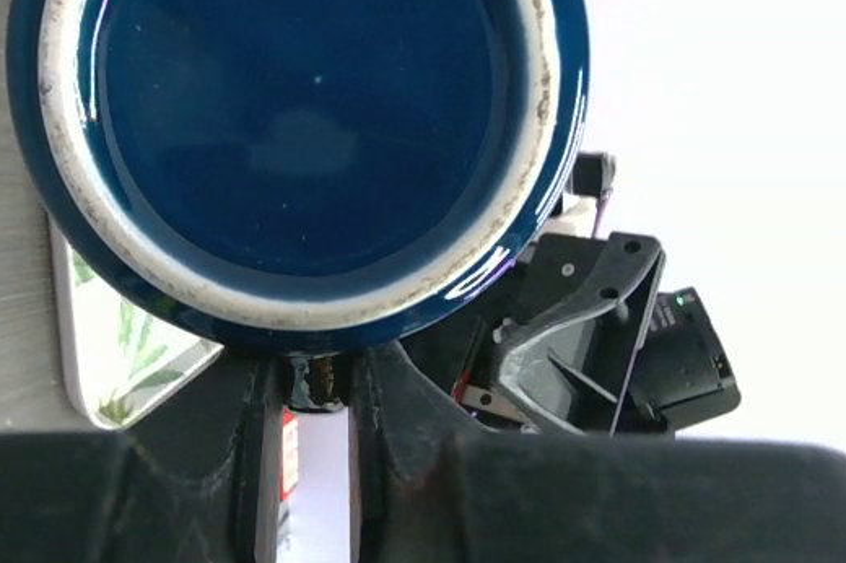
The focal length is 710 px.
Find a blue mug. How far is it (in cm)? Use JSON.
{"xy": [295, 34], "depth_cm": 10.5}
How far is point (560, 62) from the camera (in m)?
0.098
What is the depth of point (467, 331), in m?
0.348
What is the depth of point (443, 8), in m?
0.103
